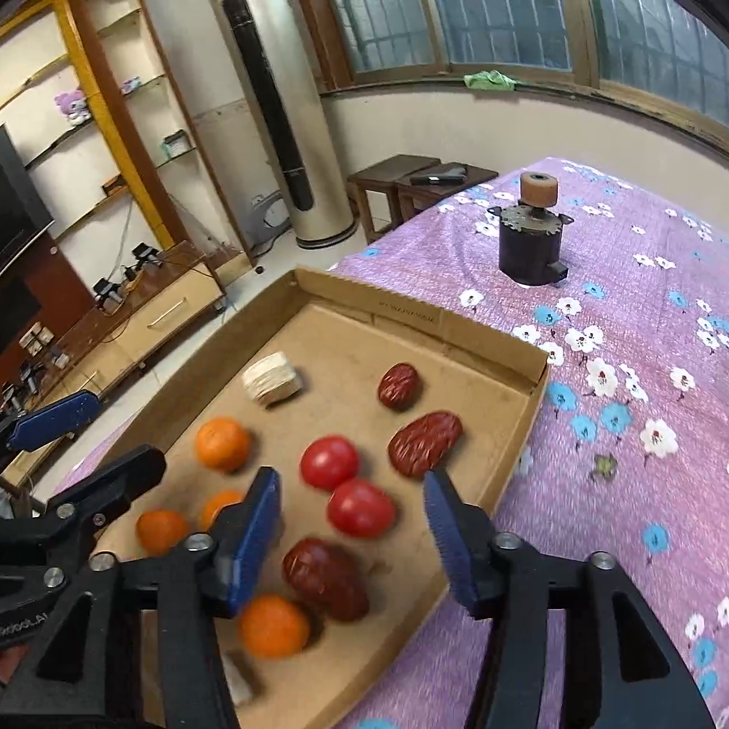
Someone behind the camera has a finger on the tan disc at 538,185. Should I tell them to slide it left or right to reach the red date at 420,446?
(A) right
(B) left
B
From the camera's view, would pushing the tan disc at 538,185 on its left side make it slide toward the red date at 420,446?
(A) no
(B) yes
A
Treating the image as a 2D array with row 0 at the bottom, is the red date at 420,446 in a higher-numbered row than the tan disc at 538,185?
(A) yes
(B) no
B
